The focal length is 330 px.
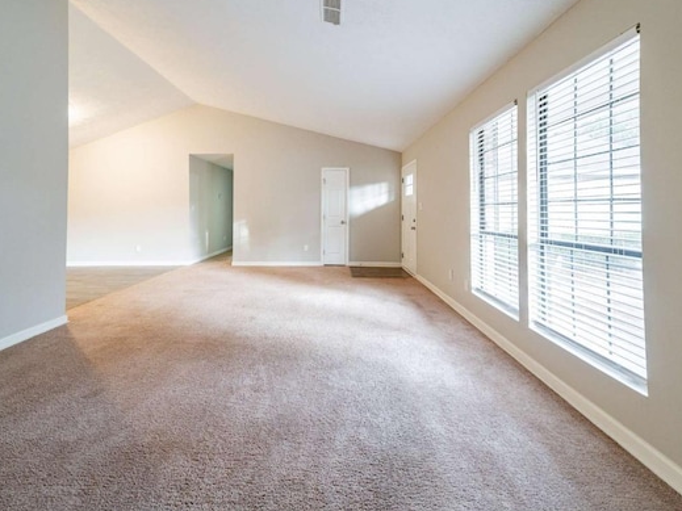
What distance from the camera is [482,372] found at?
84.0 inches

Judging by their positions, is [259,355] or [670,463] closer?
[670,463]

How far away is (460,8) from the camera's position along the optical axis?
2110mm

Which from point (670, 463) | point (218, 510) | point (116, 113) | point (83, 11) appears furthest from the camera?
point (116, 113)

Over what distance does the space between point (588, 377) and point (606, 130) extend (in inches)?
47.5

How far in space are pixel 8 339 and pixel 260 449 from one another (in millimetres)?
2421

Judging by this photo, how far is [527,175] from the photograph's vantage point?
2.29 meters

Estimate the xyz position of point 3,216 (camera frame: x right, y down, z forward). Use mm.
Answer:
(-2486, -289, 2327)

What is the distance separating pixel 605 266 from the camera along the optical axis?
166cm

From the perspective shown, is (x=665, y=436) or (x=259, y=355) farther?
(x=259, y=355)

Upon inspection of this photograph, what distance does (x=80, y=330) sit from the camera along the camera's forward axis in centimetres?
278

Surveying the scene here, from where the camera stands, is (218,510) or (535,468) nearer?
(218,510)

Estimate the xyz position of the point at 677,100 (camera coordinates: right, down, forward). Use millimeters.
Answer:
(1226, -566, 1264)

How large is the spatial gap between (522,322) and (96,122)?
7.12 m

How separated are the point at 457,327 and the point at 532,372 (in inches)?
35.9

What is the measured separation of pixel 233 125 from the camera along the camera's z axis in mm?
6540

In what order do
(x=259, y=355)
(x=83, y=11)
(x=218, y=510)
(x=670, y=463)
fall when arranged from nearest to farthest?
(x=218, y=510) → (x=670, y=463) → (x=259, y=355) → (x=83, y=11)

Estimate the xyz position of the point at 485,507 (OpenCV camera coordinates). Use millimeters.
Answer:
(476, 837, 1097)

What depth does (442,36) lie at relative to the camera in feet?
7.97

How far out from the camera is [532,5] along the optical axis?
1.92 m

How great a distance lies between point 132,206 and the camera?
6580 mm

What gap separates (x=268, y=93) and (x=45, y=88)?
281 centimetres

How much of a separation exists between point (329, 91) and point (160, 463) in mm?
4175
